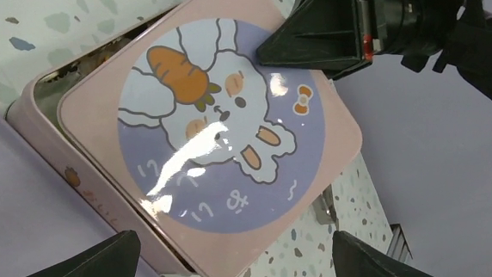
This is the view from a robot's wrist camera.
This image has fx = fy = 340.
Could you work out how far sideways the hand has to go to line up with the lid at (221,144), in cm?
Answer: 1.5cm to the left
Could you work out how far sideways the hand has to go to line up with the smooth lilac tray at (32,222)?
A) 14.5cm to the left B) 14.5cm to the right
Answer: A
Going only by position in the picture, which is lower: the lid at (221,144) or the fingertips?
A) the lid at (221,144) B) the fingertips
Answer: B
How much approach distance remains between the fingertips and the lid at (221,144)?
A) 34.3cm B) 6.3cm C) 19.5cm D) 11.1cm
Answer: D
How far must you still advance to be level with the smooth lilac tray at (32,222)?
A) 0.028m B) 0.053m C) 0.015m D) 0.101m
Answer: B
